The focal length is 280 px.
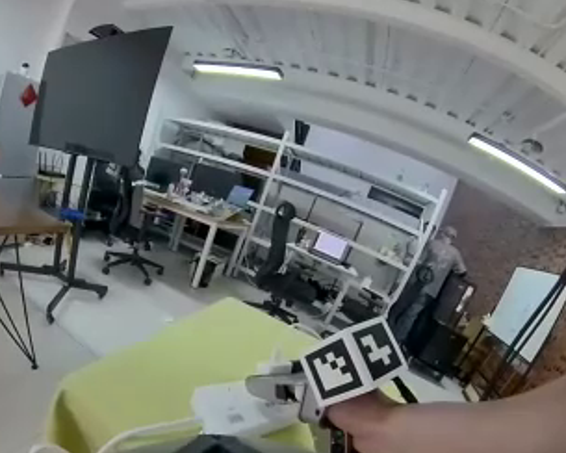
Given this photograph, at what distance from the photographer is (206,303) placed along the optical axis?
7.984 ft

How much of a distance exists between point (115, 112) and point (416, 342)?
12.128 ft

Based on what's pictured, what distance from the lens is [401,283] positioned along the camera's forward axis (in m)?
3.255

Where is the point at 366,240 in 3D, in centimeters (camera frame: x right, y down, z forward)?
(144.7, 21.0, 500.9)

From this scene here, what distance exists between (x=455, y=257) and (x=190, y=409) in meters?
3.800

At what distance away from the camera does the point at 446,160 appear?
365.5 cm

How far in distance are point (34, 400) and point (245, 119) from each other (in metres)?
5.302

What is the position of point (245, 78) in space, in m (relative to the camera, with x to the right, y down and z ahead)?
(-0.477, -2.276, 4.288)

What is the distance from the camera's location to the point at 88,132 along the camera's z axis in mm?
1337

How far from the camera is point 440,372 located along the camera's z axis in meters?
2.940

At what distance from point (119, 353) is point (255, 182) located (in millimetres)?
4088

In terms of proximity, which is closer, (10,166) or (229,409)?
(229,409)

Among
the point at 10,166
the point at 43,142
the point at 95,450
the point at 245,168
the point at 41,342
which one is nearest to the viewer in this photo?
the point at 95,450

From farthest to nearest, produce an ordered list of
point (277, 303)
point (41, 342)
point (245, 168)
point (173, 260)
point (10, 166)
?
point (245, 168)
point (173, 260)
point (277, 303)
point (10, 166)
point (41, 342)

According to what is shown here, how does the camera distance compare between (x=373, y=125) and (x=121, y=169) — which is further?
(x=373, y=125)

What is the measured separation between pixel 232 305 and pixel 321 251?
257.0 cm

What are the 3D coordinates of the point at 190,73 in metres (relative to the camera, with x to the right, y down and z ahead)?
(-1.361, -2.556, 4.365)

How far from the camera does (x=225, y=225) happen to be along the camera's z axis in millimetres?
2871

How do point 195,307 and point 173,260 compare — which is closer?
point 195,307

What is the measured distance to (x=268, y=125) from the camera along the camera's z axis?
17.322 feet

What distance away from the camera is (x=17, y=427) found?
1.790ft

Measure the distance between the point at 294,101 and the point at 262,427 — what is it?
4.315 m

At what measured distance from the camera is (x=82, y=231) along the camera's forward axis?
299.8 cm
